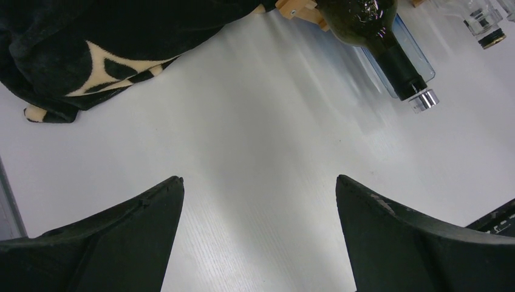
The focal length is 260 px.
the bottle at pixel (358,18) distance to camera: 28cm
the bottle at pixel (358,18) lateral offset: 11cm to the right
